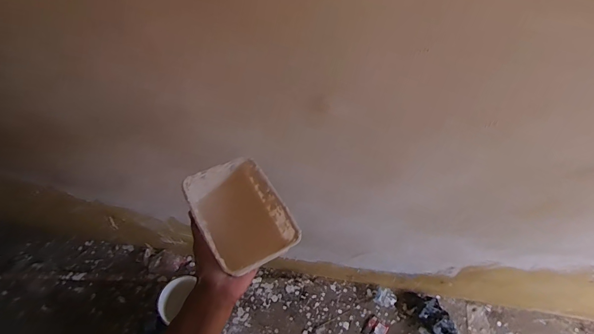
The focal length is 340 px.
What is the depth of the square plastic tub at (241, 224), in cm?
51.3
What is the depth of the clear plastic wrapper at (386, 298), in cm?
147.9
